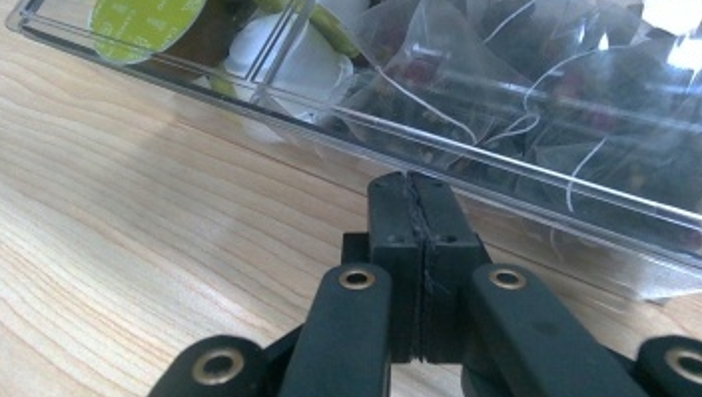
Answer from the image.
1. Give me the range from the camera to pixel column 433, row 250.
7.8cm.
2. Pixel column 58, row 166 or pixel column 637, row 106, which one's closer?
Pixel column 637, row 106.
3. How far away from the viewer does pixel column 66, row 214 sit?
21.9cm.
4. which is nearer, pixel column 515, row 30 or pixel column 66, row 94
Pixel column 515, row 30.
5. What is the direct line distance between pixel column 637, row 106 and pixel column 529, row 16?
4.9cm.
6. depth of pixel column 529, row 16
14.6cm.
